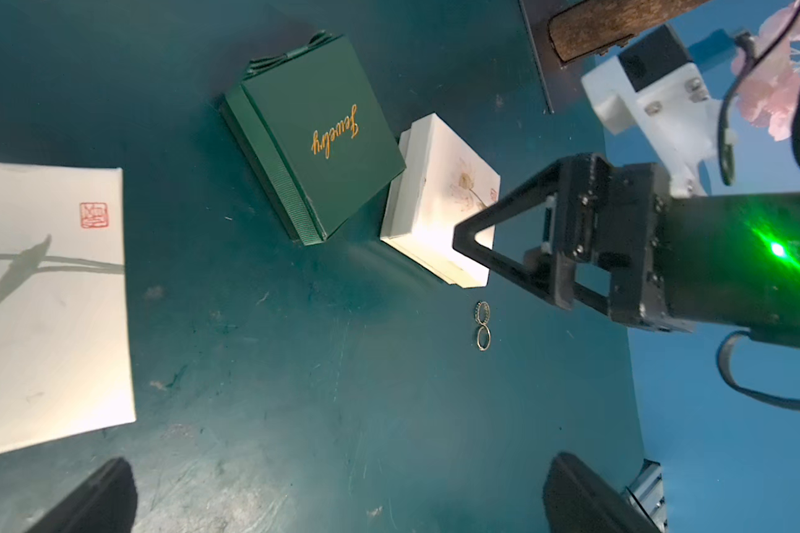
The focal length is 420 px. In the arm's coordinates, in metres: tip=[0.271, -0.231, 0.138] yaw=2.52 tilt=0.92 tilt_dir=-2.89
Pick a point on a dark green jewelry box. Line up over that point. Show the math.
Dark green jewelry box: pixel (304, 117)
Where the gripper would land: (162, 381)
Error right in the picture ≈ 0.050 m
Error up in the picture ≈ 0.119 m
Picture right, in the arm's axes = (cos(yaw), sin(yaw)) = (cos(2.52), sin(2.52)) = (-0.813, 0.582)
Picture up, in the arm's axes = (-sin(yaw), cos(yaw)) = (-0.582, -0.813)
Move = error right × picture right + error up × picture up = 0.050 × (-0.813, 0.582) + 0.119 × (-0.582, -0.813) = (-0.110, -0.068) m
Target = tip + move = (0.271, -0.231) + (-0.110, -0.068) = (0.161, -0.299) m
Distance to move = √((-0.110)² + (-0.068)²) = 0.129 m
Lined up to begin with (within 0.02 m)? 0.129 ≥ 0.02, so no
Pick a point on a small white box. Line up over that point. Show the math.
Small white box: pixel (448, 185)
Where the gripper would land: (162, 381)
Error right in the picture ≈ 0.168 m
Error up in the picture ≈ 0.106 m
Picture right, in the arm's axes = (cos(yaw), sin(yaw)) = (cos(2.52), sin(2.52)) = (-0.813, 0.582)
Picture up, in the arm's axes = (-sin(yaw), cos(yaw)) = (-0.582, -0.813)
Move = error right × picture right + error up × picture up = 0.168 × (-0.813, 0.582) + 0.106 × (-0.582, -0.813) = (-0.198, 0.012) m
Target = tip + move = (0.271, -0.231) + (-0.198, 0.012) = (0.073, -0.219) m
Distance to move = √((-0.198)² + 0.012²) = 0.198 m
Lined up to begin with (within 0.02 m)? 0.198 ≥ 0.02, so no
